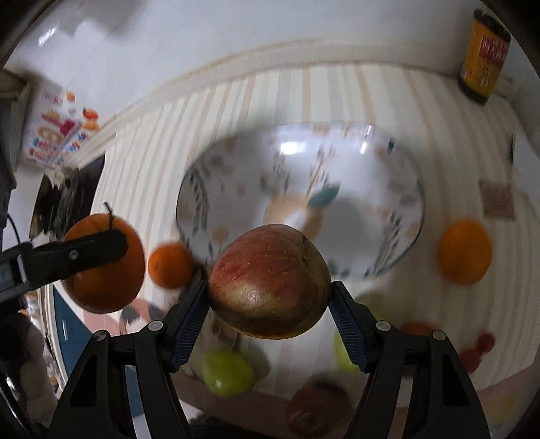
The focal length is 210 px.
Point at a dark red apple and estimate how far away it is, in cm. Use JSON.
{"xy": [269, 285], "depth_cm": 8.6}
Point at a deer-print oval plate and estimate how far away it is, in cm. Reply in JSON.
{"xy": [346, 185], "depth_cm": 21.0}
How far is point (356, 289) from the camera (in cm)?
19.4
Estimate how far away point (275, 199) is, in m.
0.234
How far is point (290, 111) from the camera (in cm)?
26.0
